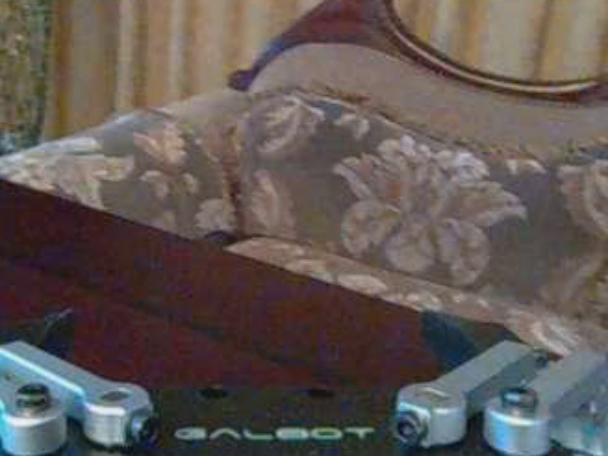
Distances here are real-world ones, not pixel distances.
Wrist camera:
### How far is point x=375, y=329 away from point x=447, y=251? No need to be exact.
3 ft

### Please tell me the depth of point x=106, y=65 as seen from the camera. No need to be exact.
8 ft

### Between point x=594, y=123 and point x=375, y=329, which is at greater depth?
point x=594, y=123

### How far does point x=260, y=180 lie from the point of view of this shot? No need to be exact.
4 ft

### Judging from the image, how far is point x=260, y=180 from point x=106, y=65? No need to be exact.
5 ft

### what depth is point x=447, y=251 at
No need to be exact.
4 ft

